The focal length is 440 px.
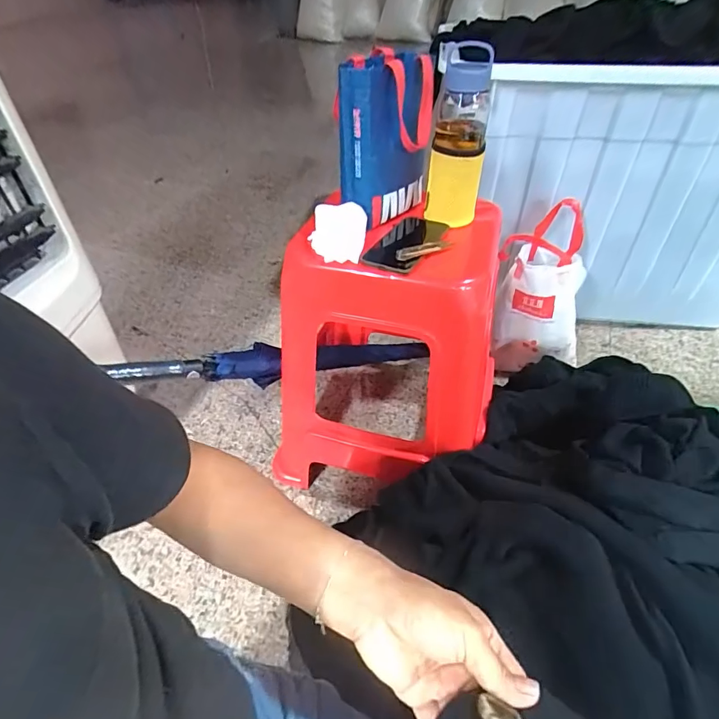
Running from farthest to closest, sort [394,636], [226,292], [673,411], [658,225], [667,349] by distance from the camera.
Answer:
[226,292] > [667,349] > [658,225] > [673,411] > [394,636]

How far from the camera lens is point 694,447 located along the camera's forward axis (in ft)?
2.020

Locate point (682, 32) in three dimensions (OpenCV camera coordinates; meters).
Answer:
(0.656, -0.664, 0.893)

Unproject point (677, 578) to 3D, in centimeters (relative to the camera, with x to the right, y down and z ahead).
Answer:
(38.3, 26.4, 52.9)

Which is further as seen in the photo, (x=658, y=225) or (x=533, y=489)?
(x=658, y=225)

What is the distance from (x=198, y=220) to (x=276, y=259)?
0.522m

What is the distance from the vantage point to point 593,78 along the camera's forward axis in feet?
2.679

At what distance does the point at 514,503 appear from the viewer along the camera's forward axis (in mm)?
636

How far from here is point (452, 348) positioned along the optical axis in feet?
2.184

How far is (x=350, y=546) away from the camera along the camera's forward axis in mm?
326

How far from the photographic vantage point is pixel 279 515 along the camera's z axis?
34.6cm

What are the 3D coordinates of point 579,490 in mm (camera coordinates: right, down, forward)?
(319, 190, 639)

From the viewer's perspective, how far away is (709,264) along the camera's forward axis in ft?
3.408

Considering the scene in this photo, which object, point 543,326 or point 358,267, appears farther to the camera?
point 543,326

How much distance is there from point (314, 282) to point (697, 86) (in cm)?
81.5

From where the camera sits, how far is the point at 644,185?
0.951 m

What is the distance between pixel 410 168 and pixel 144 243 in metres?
1.195

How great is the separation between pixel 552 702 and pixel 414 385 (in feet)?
2.678

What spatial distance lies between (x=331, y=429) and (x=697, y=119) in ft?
2.989

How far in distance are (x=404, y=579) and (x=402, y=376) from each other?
2.714 ft

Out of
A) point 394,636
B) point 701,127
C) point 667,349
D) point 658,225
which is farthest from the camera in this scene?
point 667,349

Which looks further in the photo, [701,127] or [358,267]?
[701,127]

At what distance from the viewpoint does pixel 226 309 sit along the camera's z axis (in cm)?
130.4
